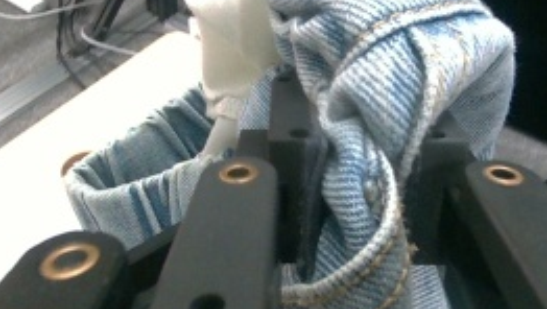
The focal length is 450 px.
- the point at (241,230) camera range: 2.6 in
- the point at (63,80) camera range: 56.1 in
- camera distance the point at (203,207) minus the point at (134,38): -58.3 in
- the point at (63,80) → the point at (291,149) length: 59.1 in
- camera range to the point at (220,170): 3.2 in
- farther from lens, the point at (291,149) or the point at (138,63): The point at (138,63)
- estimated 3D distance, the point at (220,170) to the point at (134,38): 62.5 in
